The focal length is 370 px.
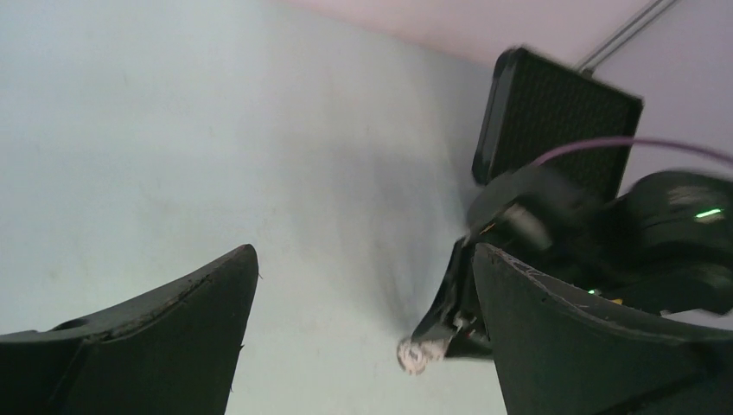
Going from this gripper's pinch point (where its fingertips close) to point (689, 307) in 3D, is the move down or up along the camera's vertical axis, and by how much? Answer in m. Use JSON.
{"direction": "down", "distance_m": 0.040}

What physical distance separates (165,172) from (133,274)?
0.12 m

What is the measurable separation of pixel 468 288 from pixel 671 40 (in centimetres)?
79.6

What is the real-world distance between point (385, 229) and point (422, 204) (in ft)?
0.28

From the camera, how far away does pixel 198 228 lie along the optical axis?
38.8cm

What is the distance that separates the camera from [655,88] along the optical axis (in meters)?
0.78

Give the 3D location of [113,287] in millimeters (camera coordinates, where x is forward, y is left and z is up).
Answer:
(330, 229, -71)

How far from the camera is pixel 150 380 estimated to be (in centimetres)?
7.7

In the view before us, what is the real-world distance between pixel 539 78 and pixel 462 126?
0.547ft

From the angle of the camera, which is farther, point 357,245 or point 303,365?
point 357,245

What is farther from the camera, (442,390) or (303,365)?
(442,390)

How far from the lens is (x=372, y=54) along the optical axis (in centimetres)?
67.1

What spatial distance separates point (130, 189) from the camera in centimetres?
37.5

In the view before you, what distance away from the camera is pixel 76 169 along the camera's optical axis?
0.36 meters

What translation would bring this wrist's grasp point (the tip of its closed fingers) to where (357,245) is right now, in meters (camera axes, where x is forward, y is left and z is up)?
(0.319, 0.012, -0.028)

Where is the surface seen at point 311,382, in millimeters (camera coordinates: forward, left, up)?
(369, 57, -173)

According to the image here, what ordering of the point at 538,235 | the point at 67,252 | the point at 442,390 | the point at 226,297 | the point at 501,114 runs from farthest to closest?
the point at 501,114, the point at 442,390, the point at 67,252, the point at 538,235, the point at 226,297

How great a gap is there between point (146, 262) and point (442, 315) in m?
0.29

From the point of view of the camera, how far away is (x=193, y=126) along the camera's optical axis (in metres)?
0.44

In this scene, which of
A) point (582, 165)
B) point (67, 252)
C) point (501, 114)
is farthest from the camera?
point (582, 165)

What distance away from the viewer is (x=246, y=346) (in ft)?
1.17

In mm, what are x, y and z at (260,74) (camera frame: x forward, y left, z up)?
(526, 153, 190)

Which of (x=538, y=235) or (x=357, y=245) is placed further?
(x=357, y=245)

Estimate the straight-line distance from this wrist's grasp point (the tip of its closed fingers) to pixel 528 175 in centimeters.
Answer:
15.4

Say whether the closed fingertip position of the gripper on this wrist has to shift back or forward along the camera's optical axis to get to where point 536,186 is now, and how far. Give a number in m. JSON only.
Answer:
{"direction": "forward", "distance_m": 0.094}

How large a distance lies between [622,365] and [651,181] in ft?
0.79

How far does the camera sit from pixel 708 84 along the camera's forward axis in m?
0.70
